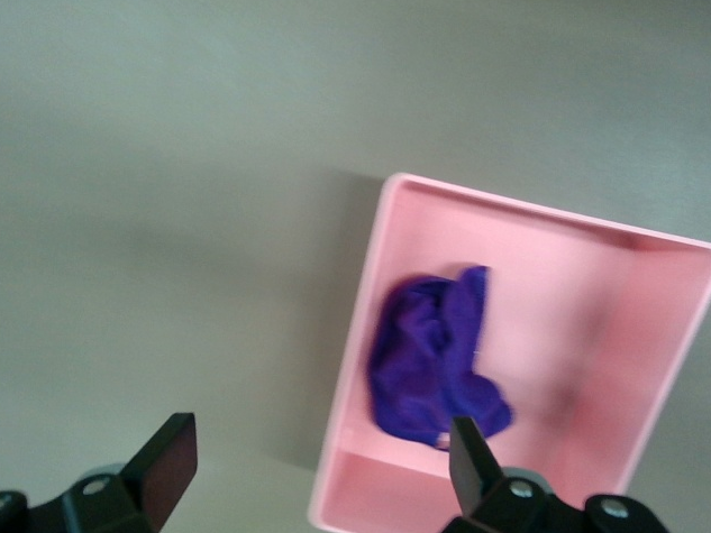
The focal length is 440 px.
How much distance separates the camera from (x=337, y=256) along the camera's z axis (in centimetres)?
43.3

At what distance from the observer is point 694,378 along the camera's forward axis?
417mm

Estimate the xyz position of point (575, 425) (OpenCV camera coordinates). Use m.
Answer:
(0.219, 0.159, 0.429)

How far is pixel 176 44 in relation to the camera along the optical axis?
403 millimetres

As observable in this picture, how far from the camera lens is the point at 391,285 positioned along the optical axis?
431mm

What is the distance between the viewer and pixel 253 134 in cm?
41.4

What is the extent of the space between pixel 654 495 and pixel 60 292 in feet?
2.220

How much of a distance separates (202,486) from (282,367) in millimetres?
196

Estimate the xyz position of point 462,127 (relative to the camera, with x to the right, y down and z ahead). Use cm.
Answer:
(9.6, -12.5, 39.0)

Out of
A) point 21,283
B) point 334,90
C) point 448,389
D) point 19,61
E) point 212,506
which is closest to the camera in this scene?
point 448,389

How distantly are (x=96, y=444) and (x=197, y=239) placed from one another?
301 mm

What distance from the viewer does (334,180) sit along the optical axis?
1.363 ft

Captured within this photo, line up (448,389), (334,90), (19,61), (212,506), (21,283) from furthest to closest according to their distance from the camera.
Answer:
(212,506)
(21,283)
(19,61)
(334,90)
(448,389)

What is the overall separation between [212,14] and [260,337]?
12.41 inches

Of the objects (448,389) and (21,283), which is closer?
(448,389)

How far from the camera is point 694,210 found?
0.383 metres

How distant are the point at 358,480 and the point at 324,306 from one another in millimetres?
183

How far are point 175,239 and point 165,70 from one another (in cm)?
16.3

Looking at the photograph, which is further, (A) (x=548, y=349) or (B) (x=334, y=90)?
(A) (x=548, y=349)

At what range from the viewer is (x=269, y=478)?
50.6 centimetres

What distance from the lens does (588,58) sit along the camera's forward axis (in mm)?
366

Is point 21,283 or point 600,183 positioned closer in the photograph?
point 600,183

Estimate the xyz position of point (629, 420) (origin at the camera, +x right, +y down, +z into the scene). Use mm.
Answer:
(225, 126, 352)
